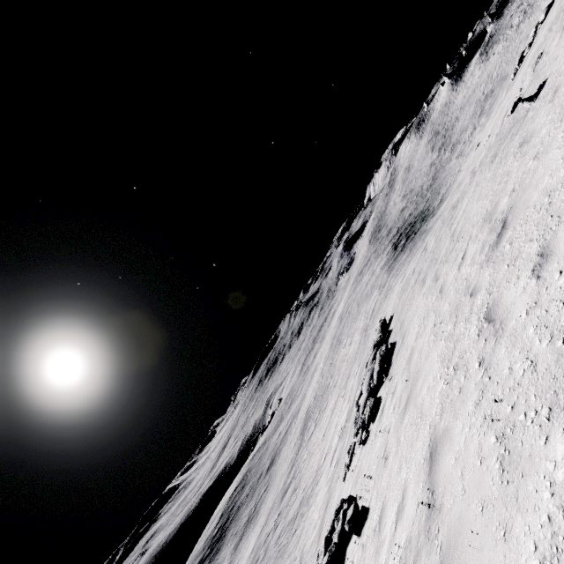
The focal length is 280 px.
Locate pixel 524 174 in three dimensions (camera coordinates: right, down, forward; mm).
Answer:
(5001, -2205, 5809)

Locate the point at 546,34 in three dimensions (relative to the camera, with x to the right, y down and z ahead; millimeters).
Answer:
(12663, -11820, 13484)

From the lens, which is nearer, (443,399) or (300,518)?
(443,399)

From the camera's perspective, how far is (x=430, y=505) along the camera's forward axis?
3553 millimetres

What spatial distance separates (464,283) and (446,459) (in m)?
4.08

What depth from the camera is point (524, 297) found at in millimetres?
3553

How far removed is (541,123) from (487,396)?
674cm

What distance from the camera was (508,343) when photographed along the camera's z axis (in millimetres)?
3432

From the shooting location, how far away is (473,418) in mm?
3395

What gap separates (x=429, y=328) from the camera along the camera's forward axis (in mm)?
7137

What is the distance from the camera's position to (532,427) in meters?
2.40

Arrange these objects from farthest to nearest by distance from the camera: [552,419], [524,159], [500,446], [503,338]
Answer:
[524,159], [503,338], [500,446], [552,419]

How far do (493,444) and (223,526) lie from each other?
66.3 meters

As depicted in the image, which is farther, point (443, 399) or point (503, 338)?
point (443, 399)

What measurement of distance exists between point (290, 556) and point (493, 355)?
24101 mm

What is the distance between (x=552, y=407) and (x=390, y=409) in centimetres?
631

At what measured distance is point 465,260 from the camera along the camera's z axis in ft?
23.6

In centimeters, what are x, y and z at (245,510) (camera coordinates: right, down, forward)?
(-612, 3827, 4719)

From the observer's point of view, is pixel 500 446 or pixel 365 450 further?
pixel 365 450

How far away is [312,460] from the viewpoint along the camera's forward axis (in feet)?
87.8

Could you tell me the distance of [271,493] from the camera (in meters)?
37.8

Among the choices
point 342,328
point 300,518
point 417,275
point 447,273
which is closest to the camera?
point 447,273

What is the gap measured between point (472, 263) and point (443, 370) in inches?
114
